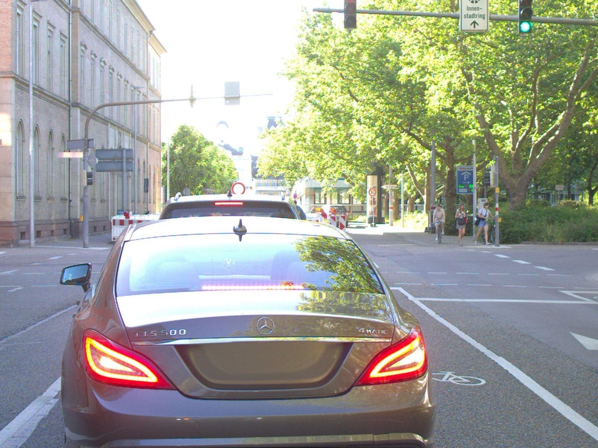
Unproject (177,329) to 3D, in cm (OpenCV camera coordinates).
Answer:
(-54, 46, 565)

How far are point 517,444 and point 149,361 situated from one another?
3.40 meters

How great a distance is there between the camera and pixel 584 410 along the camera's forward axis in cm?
976

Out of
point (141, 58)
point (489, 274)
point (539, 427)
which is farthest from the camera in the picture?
point (141, 58)

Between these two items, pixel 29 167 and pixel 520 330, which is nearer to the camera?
pixel 520 330

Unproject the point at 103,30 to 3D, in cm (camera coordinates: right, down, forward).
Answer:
(-934, -917, 6107)

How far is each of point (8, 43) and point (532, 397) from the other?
120 feet

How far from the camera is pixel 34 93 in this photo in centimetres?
4637

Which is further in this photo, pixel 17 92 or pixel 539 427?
pixel 17 92

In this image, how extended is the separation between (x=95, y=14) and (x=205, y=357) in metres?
53.7

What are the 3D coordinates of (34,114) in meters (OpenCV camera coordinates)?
(-9.59, -3.98, 46.44)

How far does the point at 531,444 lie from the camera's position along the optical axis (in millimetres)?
8284

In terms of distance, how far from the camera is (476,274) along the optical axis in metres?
28.1

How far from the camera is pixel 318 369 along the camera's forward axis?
18.8 ft

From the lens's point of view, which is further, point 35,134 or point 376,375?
point 35,134

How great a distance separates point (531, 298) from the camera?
70.5 ft

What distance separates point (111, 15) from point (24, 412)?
184 feet

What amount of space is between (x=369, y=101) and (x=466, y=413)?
194 feet

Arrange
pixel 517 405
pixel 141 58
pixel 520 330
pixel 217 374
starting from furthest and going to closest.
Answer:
pixel 141 58 > pixel 520 330 > pixel 517 405 > pixel 217 374

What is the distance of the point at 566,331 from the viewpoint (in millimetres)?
16058

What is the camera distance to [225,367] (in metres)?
5.71

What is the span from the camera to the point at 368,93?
2841 inches

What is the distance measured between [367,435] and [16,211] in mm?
39945
